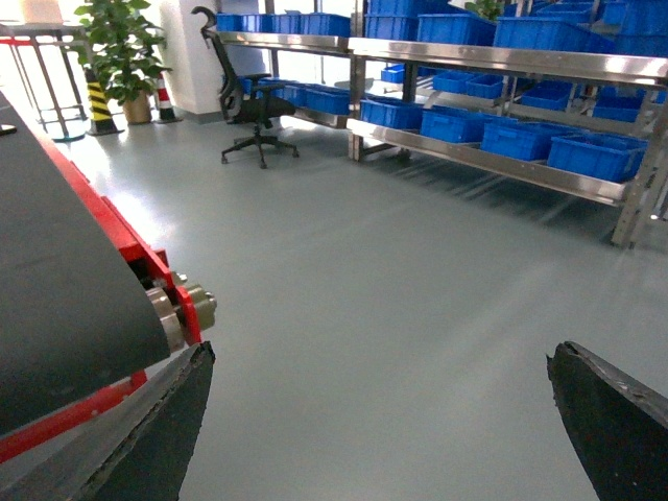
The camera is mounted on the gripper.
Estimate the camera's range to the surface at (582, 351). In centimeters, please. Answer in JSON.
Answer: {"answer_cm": 10.3}
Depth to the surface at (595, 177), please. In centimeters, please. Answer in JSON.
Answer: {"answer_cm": 205.3}
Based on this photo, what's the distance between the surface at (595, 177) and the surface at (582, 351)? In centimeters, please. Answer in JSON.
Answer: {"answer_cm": 232.6}
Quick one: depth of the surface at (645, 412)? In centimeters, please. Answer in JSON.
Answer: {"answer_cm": 7.6}
